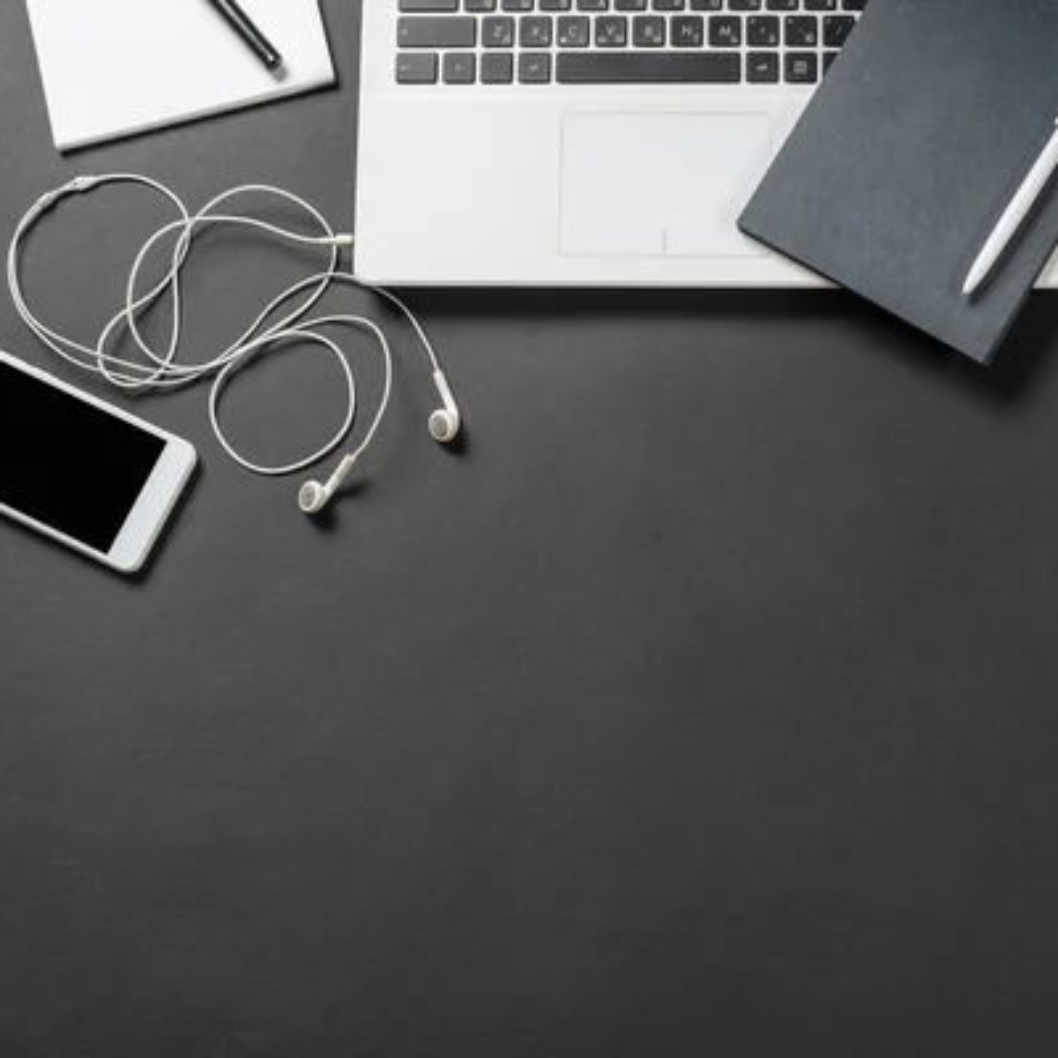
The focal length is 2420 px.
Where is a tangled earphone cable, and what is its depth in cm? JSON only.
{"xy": [239, 347], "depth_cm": 123.7}
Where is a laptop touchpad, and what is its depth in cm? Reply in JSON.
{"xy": [659, 183], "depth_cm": 121.8}
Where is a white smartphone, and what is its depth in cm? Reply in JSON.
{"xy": [46, 453], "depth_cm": 121.9}
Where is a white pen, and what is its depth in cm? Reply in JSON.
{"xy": [1046, 162], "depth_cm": 119.2}
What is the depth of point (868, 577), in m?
1.209
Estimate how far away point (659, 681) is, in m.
1.208
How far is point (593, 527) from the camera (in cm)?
121.9
